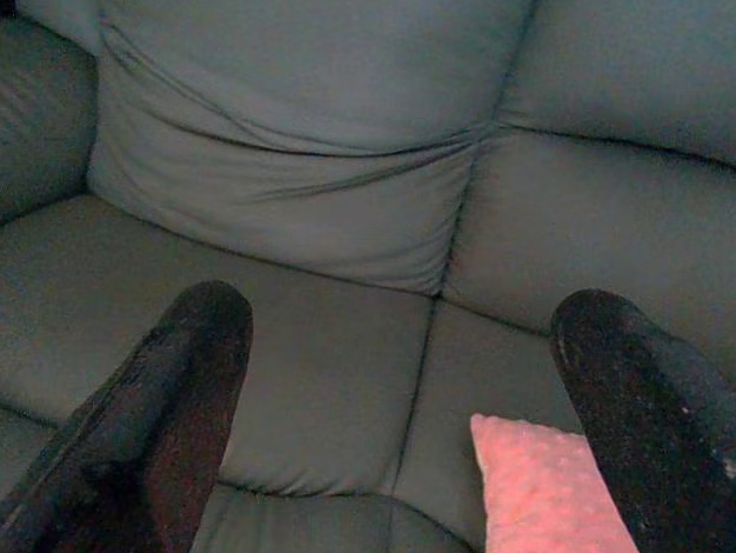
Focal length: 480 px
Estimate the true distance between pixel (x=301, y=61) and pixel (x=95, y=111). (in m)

approx 0.308 metres

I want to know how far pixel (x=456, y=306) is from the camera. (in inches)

About 24.9 inches.

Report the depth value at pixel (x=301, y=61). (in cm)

Around 52.7 centimetres.

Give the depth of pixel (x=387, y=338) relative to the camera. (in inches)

Maybe 21.9 inches.

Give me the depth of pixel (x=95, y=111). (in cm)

It's 63.4 centimetres away.

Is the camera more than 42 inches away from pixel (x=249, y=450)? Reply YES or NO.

NO.

